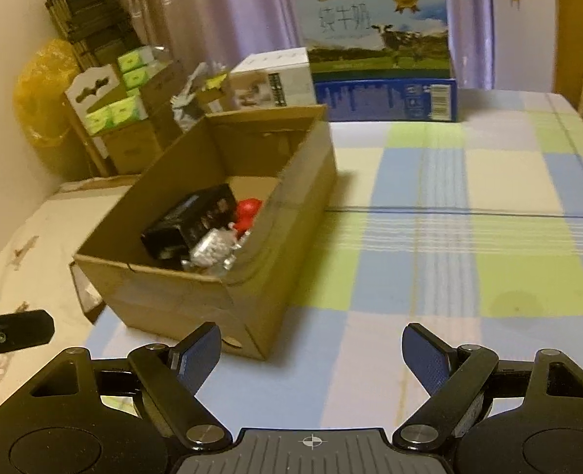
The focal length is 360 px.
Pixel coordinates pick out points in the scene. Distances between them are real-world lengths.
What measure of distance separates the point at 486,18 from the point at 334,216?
1360mm

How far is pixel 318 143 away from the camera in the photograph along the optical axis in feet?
1.539

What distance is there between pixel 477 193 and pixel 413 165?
0.123 metres

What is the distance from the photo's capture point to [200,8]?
1.555 meters

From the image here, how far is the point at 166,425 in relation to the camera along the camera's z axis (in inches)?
2.42

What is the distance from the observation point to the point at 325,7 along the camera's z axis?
0.561 meters

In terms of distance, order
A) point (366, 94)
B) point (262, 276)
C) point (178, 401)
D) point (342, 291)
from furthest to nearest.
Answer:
point (366, 94) > point (342, 291) > point (262, 276) > point (178, 401)

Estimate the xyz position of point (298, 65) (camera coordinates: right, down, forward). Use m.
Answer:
(0.010, -0.340, 0.670)

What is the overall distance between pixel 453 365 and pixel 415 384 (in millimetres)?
253

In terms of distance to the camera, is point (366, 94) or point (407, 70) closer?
point (407, 70)

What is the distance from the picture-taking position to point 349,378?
32.9 cm

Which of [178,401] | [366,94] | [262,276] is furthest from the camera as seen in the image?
[366,94]

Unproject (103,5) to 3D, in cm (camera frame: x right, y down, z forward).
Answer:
(-107.3, -128.5, 153.4)

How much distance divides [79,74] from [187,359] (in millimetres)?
1702

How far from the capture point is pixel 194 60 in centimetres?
177.8

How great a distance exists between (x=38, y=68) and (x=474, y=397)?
177.5cm

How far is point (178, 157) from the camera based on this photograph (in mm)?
524

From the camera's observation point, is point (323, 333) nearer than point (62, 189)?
Yes

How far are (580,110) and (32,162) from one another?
2.083 metres

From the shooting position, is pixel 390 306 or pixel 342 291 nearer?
pixel 390 306

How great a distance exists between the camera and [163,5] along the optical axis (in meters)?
1.589

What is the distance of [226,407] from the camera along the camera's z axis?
1.090ft

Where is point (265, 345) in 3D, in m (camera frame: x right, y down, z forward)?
(-0.027, 0.110, 0.360)
